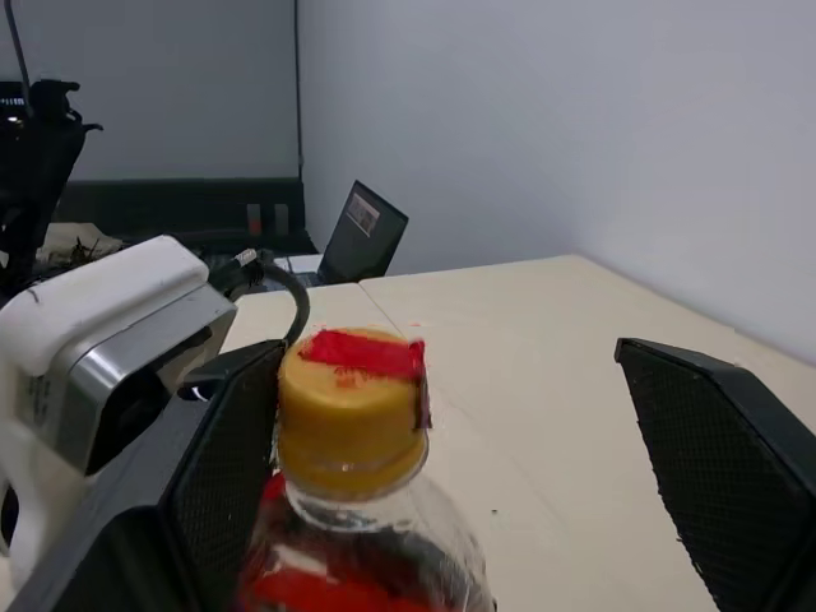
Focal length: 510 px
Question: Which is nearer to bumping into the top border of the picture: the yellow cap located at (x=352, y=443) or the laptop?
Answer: the laptop

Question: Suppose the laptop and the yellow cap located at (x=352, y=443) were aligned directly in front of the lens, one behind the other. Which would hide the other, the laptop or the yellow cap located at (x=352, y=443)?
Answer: the yellow cap

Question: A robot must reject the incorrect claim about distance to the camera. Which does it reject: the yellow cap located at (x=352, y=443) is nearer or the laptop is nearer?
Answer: the laptop is nearer

